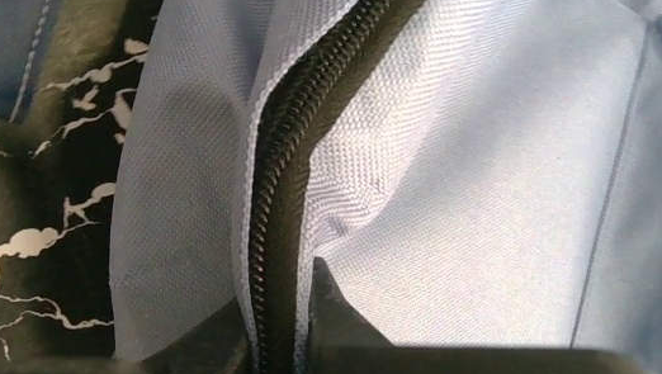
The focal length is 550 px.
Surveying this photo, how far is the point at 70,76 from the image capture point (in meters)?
0.158

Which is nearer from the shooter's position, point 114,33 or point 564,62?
point 114,33

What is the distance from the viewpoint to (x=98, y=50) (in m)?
0.161

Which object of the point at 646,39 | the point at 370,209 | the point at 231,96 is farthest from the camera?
the point at 646,39

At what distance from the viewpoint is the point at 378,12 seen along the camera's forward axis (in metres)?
0.110

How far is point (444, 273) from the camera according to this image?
184 mm

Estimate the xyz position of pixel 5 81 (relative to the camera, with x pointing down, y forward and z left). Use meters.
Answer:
(-0.026, 0.136, 0.082)

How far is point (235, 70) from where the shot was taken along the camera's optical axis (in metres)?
0.133

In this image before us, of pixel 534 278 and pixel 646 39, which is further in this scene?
pixel 646 39

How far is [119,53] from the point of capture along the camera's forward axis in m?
0.164

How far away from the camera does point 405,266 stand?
0.582 feet

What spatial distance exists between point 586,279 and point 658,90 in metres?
0.081

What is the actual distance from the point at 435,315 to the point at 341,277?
1.51 inches

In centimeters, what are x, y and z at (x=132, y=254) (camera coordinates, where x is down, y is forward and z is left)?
(1.7, 13.7, 5.0)

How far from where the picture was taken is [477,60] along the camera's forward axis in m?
0.194

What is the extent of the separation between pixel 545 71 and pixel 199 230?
143 mm

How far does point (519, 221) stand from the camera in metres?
0.197

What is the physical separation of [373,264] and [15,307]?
109mm

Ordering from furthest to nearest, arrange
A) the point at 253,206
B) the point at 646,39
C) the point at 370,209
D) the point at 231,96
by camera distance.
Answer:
the point at 646,39
the point at 370,209
the point at 231,96
the point at 253,206

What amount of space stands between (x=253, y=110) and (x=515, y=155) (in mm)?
121

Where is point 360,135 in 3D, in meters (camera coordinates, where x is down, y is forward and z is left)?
(-0.013, 0.140, -0.007)

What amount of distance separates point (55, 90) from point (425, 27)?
0.106 m

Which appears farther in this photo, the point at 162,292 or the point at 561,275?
the point at 561,275
